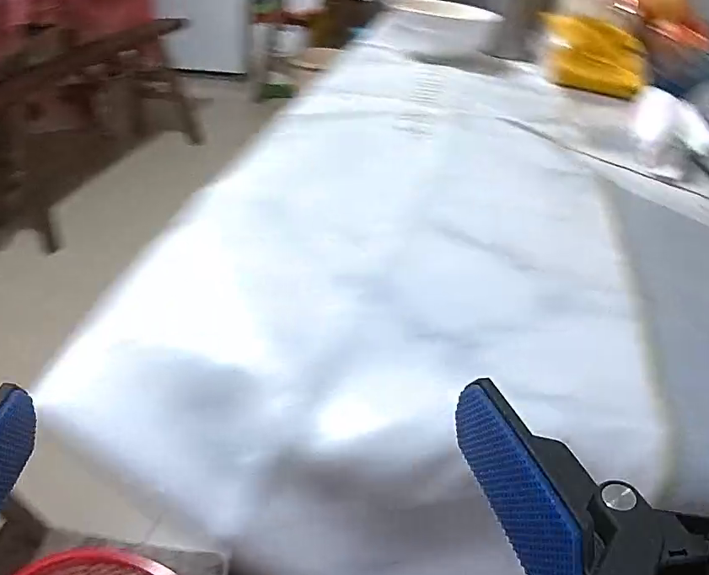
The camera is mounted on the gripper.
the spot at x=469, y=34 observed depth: 49 cm
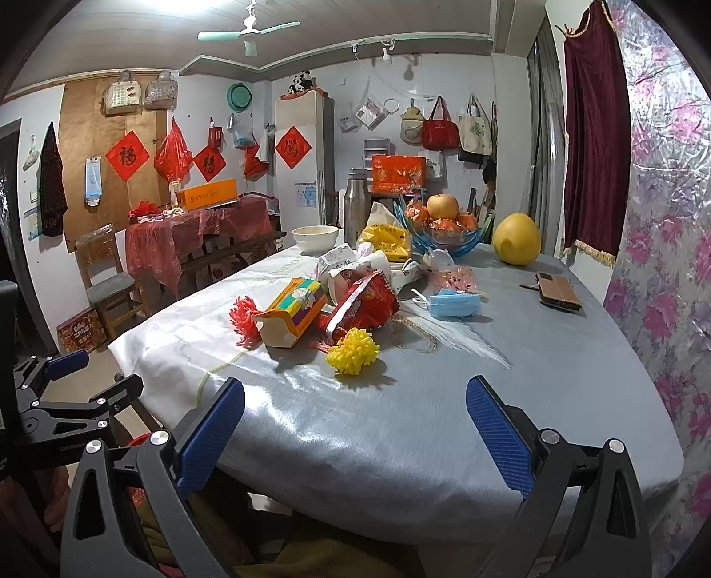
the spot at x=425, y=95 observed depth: 196 cm
